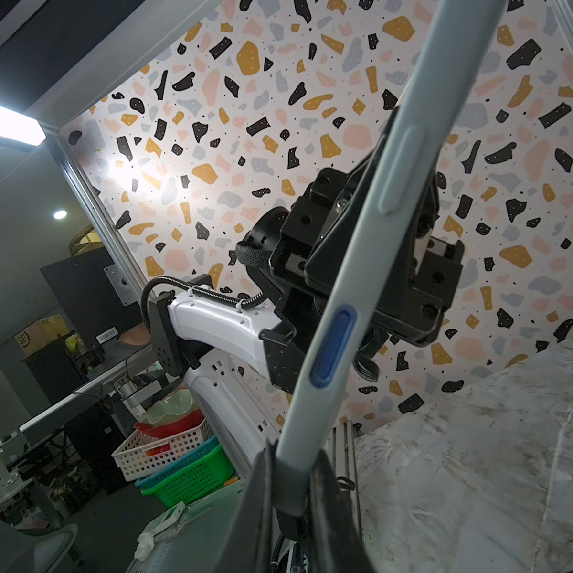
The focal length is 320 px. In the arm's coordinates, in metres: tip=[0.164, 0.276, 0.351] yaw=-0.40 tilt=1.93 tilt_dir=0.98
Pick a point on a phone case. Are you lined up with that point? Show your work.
Phone case: at (363, 268)
Going straight down, the gripper lands: below the picture
Gap right in the picture ≈ 0.040 m
Gap up in the picture ≈ -0.020 m (as if seen from straight overhead; perspective puts the point's pixel above the landing spot)
Picture right, in the arm's axes = (cos(yaw), sin(yaw)) = (cos(-0.40), sin(-0.40)) = (0.921, -0.389)
Picture up, in the arm's axes = (-sin(yaw), cos(yaw)) = (0.389, 0.921)
Move = gap right × picture right + gap up × picture up = 0.040 × (0.921, -0.389) + (-0.020) × (0.389, 0.921) = (0.029, -0.034) m
Target = tip + move = (0.164, 0.276) + (0.029, -0.034) = (0.193, 0.242) m
Length of the move = √(0.029² + (-0.034)²) = 0.045 m
Lined up (within 0.02 m)? 0.045 ≥ 0.02, so no
